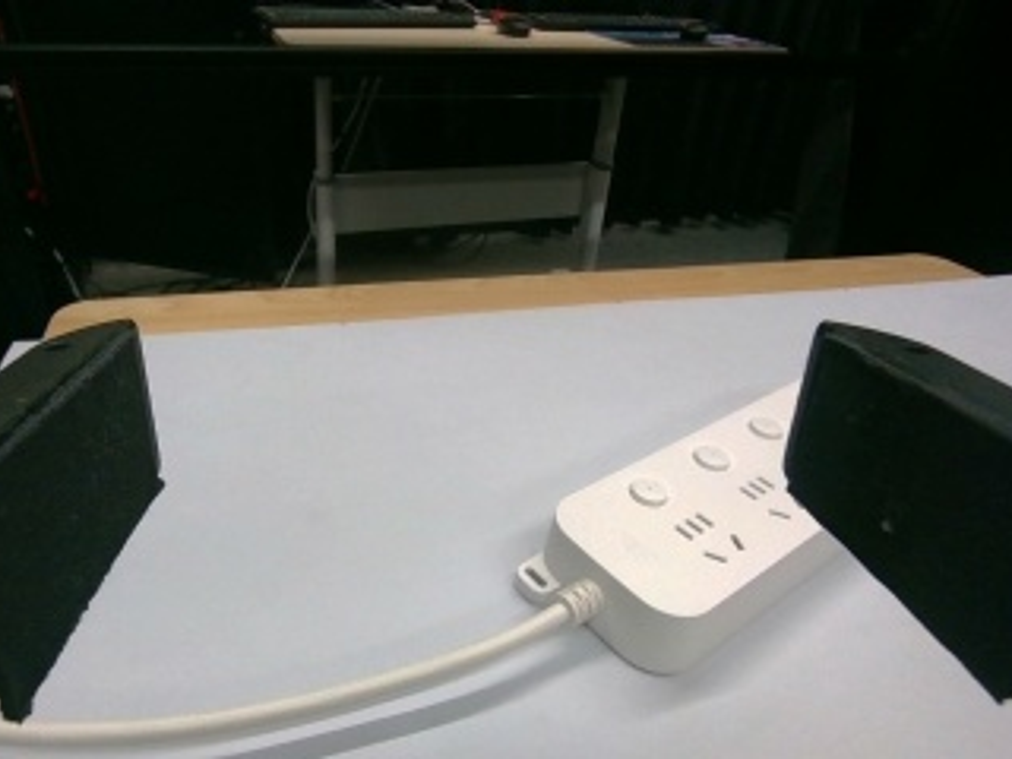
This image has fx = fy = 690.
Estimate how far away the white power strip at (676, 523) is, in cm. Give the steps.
True size ≈ 7.7 cm
Endpoints: (645, 461), (731, 633)
Apparent size = sqrt((731 - 645)^2 + (633 - 461)^2) = 192 px
Distance from the camera = focal length * true size / apparent size = 690 * 7.7 / 192 = 27.7 cm
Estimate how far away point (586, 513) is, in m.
0.27
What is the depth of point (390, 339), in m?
0.45
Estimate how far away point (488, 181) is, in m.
1.94
